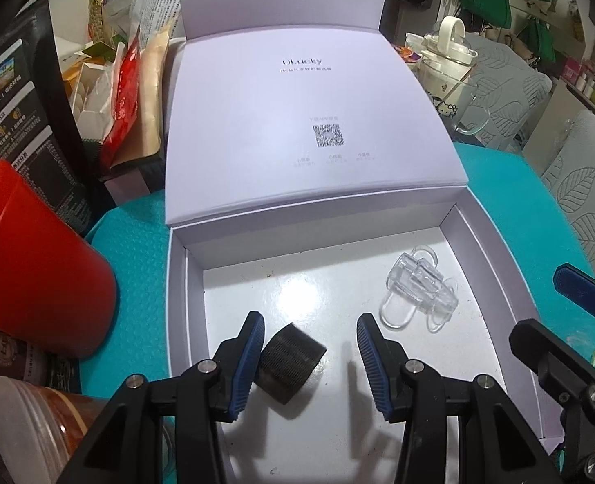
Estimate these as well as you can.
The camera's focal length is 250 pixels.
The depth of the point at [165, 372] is 14.1 centimeters.
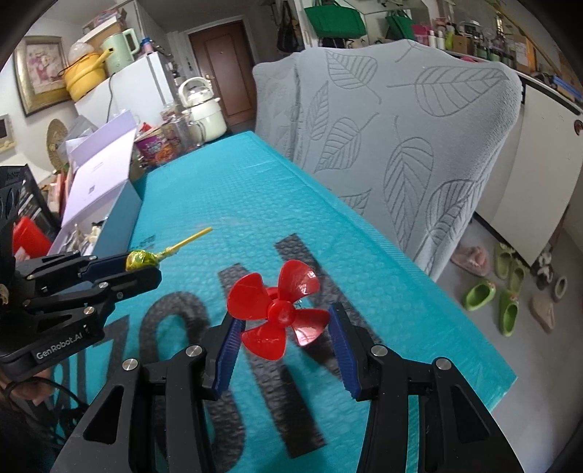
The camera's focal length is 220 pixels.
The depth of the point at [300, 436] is 10.0 centimeters.
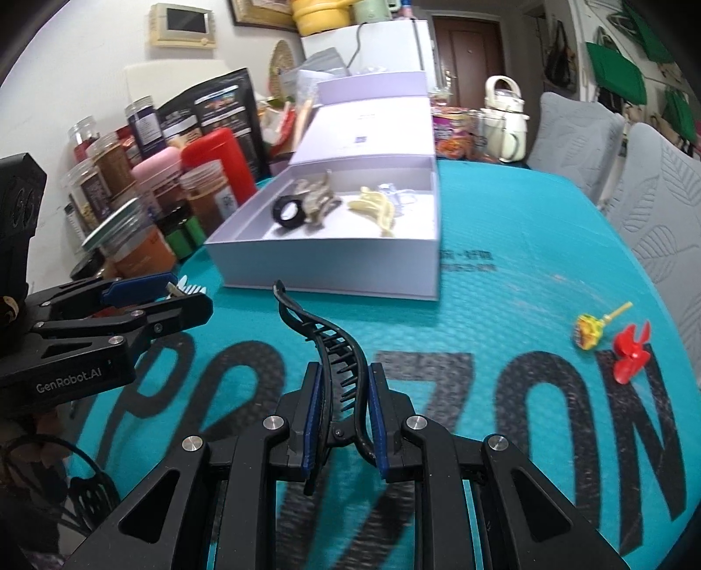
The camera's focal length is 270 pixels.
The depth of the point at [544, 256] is 22.6 centimeters.
